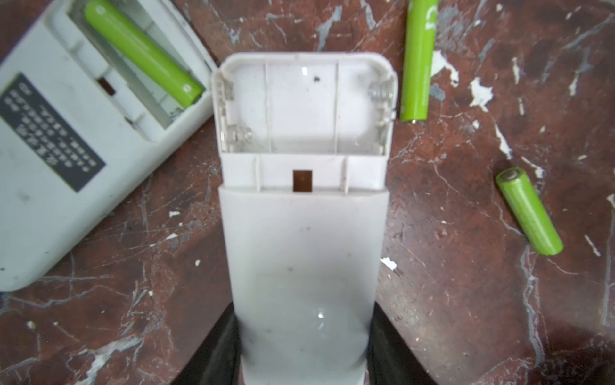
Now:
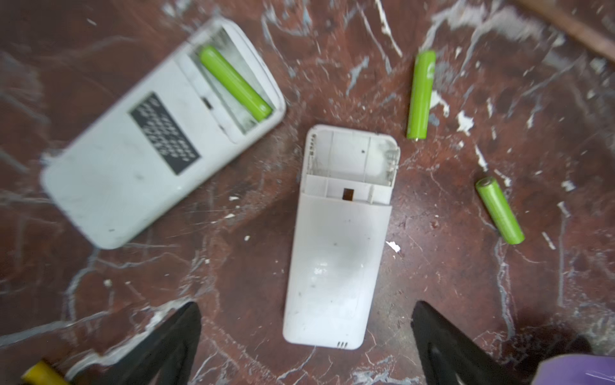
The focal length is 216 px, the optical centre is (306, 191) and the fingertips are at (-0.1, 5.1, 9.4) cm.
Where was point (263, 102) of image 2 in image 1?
[188, 79]
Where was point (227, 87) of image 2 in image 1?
[133, 60]
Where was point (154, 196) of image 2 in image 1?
[52, 221]
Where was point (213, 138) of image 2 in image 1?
[119, 136]
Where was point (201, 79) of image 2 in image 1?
[92, 50]
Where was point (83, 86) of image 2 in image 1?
out of view
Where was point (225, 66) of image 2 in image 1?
[124, 29]
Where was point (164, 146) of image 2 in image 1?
[52, 152]
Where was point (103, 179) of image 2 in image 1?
out of view
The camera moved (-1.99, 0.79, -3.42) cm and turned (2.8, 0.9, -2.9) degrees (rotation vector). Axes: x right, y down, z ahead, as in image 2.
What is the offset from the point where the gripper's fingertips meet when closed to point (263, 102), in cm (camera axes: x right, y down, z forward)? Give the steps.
Match in image 1: (188, 79)
Lens distortion: small
With the camera's turn undone = (188, 79) rotated by (-2.8, -0.9, 2.9) degrees = (192, 85)
Parallax in x = 192 - 263 = -71 px
Pixels from centre = 192 - 306 = -114 px
Depth = (focal length * move right - pixels from centre * move ahead) / parallax = (216 * (-1.99) - (-114) * (-3.42)) / (-71) = (-429.84 - 389.88) / (-71) = -819.72 / (-71) = 11.5 cm
Right of the camera ~ -2.3 cm
Down from the camera ~ -4.5 cm
Offset = (right, down, depth) - fingertips = (-2.3, -4.5, 11.5) - (-0.1, 5.1, 9.4) = (-2.2, -9.6, 2.1) cm
If I closed now, would that point be between the fingertips? no
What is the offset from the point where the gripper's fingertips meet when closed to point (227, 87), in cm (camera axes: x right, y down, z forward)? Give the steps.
Match in image 1: (133, 60)
Lens distortion: small
With the camera's turn undone = (133, 60) rotated by (-2.8, -0.9, 2.9) degrees = (139, 64)
Parallax in x = 139 - 227 = -88 px
Pixels from centre = 139 - 306 = -167 px
Depth = (focal length * move right - pixels from centre * move ahead) / parallax = (216 * (-1.99) - (-167) * (-3.42)) / (-88) = (-429.84 - 571.14) / (-88) = -1000.98 / (-88) = 11.4 cm
Right of the camera ~ -4.2 cm
Down from the camera ~ -5.2 cm
Offset = (right, down, depth) - fingertips = (-4.2, -5.2, 11.4) - (-0.1, 5.1, 9.4) = (-4.1, -10.3, 2.0) cm
If I closed now, would that point be between the fingertips? no
